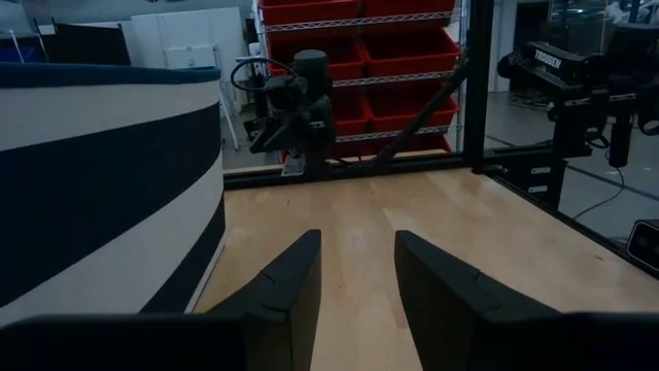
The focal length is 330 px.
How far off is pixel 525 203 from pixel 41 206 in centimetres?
62.0

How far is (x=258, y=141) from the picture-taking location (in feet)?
1.89

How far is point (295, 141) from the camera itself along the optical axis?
0.59 metres

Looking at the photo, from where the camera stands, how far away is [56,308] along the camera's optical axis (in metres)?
0.16

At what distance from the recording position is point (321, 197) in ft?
2.20

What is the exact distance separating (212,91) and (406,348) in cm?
31.8

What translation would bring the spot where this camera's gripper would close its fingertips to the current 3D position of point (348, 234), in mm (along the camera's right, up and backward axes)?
(15, -51, -401)

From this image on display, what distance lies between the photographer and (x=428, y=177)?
72.1 centimetres

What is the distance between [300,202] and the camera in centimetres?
65.6

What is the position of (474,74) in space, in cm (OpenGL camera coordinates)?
(28.9, 23.1, -67.4)

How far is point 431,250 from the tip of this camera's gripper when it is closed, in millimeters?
27

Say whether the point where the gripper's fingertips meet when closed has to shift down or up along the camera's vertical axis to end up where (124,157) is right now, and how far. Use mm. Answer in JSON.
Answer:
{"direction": "up", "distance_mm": 39}

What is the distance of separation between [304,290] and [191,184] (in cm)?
28.0

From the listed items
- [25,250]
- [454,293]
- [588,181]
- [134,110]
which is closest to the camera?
[454,293]

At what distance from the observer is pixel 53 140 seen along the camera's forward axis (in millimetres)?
159

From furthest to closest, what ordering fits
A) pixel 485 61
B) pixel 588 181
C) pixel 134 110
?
pixel 588 181 → pixel 485 61 → pixel 134 110

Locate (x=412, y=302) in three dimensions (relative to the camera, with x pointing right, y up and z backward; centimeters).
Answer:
(2.2, -3.1, -9.2)

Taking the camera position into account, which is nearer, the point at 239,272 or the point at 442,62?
the point at 239,272

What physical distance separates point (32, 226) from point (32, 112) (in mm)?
51

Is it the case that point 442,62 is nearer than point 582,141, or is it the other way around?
point 582,141

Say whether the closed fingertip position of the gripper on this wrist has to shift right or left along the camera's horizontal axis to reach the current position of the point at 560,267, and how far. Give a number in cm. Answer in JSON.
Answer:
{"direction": "right", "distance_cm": 26.0}

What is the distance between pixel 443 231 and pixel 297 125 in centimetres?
29.4

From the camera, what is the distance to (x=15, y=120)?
0.463ft

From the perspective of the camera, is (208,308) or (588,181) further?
(588,181)

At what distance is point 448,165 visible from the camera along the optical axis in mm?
770

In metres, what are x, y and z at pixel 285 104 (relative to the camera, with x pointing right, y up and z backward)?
(-0.080, 0.145, -0.578)

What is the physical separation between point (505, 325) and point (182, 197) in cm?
29.4
